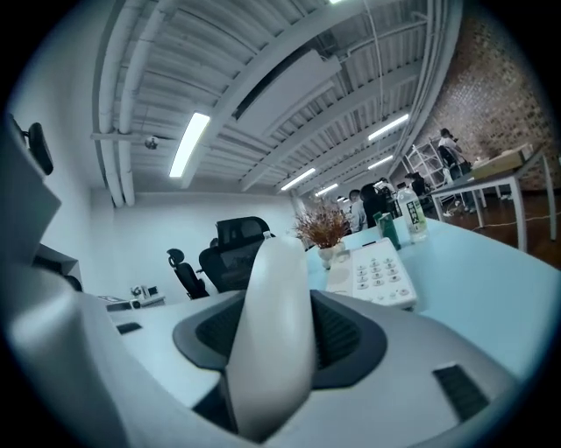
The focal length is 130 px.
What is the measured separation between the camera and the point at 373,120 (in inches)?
100.29

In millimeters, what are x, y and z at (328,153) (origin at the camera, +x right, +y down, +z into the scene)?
(1416, -2083, 3577)

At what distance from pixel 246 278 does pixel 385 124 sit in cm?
457.6

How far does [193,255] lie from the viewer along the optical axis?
2.30 meters

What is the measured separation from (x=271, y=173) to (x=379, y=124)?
336.8cm

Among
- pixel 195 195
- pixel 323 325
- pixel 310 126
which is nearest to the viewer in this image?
pixel 323 325

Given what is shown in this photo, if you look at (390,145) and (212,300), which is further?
(390,145)

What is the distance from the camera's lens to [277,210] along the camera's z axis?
170.91 inches

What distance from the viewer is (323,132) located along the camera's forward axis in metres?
2.73

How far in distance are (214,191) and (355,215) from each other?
119.06 inches

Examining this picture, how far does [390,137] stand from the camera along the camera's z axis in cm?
321.1

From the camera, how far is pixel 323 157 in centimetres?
367.4

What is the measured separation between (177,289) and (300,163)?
4.33 m

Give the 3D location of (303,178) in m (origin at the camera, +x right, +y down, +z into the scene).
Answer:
(0.799, -1.548, 4.472)

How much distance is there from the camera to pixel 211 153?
2220 millimetres

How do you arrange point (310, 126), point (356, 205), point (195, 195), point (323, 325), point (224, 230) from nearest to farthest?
point (323, 325)
point (224, 230)
point (356, 205)
point (310, 126)
point (195, 195)

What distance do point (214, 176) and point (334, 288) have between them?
344.0 cm

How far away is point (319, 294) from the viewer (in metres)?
0.09

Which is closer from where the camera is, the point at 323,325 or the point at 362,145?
the point at 323,325

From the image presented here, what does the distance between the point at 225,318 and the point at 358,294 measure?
0.22 meters

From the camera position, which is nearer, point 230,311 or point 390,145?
point 230,311

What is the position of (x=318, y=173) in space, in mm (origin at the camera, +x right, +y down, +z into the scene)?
(1404, -1842, 4666)

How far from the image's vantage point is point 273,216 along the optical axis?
414.1cm
